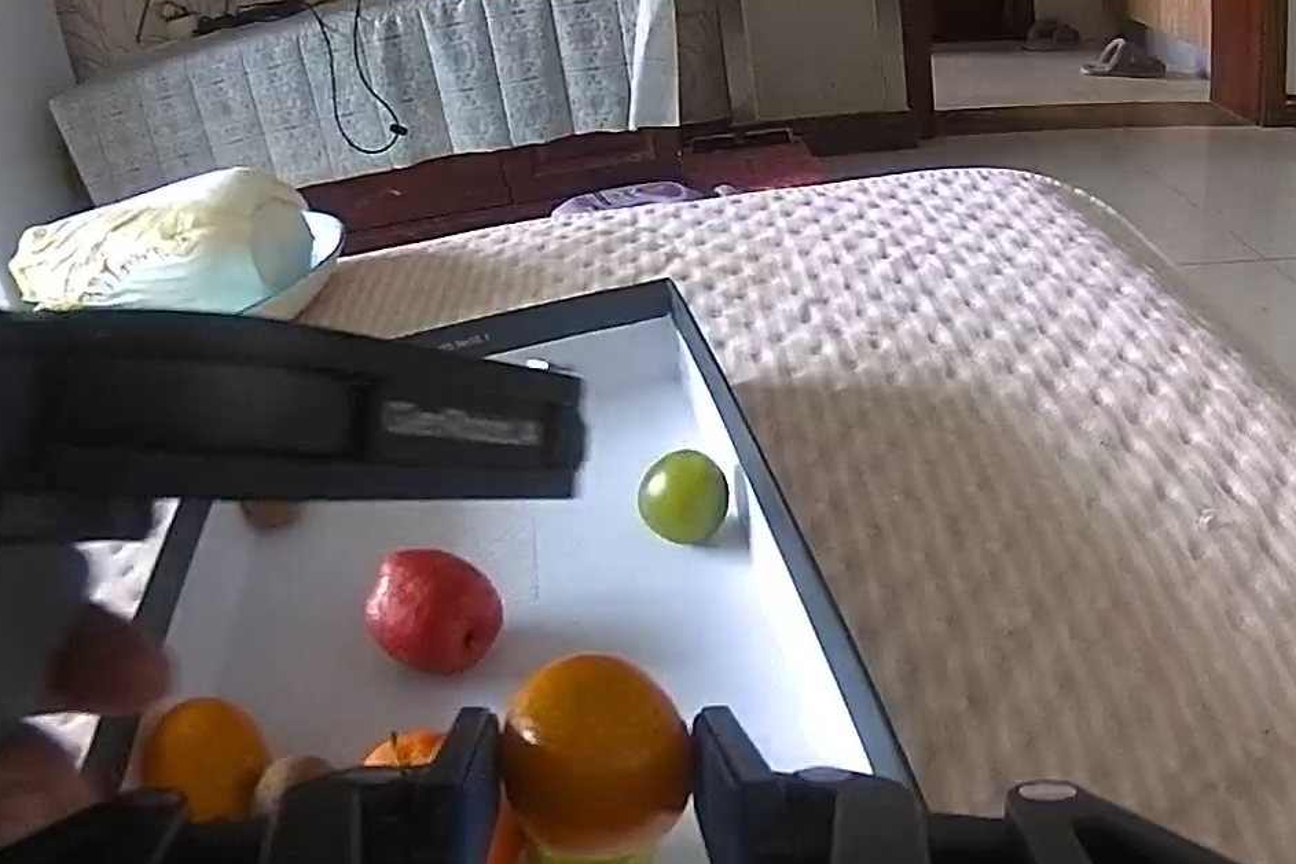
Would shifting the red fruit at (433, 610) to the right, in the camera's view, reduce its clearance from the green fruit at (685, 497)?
Yes.
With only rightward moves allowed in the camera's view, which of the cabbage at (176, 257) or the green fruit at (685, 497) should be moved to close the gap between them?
The cabbage.
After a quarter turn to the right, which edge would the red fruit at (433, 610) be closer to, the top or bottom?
Top.
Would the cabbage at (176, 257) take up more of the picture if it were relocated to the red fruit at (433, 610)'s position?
Yes.
